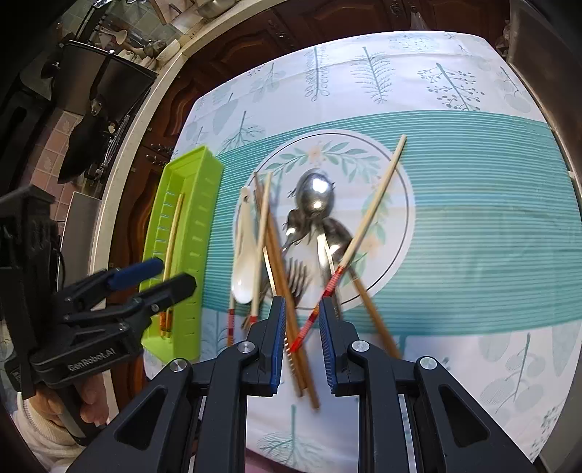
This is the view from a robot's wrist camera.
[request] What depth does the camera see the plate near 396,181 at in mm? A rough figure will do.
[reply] 190 millimetres or so.
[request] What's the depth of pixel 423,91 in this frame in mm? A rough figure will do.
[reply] It's about 188 millimetres away.
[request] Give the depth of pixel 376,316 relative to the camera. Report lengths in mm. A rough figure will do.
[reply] The camera is 168 millimetres from pixel 376,316.
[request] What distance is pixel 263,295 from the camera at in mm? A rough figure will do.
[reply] 227 millimetres or so.
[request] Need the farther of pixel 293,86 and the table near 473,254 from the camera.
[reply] Pixel 293,86.
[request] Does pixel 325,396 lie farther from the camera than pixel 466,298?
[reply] yes
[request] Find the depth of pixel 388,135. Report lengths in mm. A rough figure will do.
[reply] Roughly 201 millimetres from the viewpoint.
